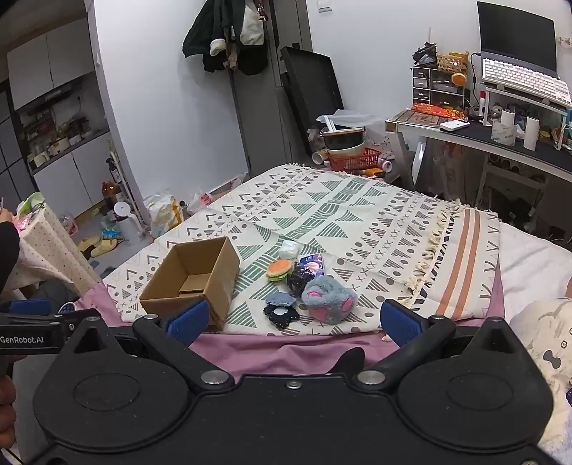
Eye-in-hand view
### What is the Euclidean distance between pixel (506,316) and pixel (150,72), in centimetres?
That's roughly 197.2 cm.

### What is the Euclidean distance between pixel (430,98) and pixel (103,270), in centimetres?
That's roughly 204.6 cm.

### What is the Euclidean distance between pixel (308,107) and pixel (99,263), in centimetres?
That's roughly 166.2 cm.

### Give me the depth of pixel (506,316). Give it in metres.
0.397 m from the camera.

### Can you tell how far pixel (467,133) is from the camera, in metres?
It's 0.635 m away.

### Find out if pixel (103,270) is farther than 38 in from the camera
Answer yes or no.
yes

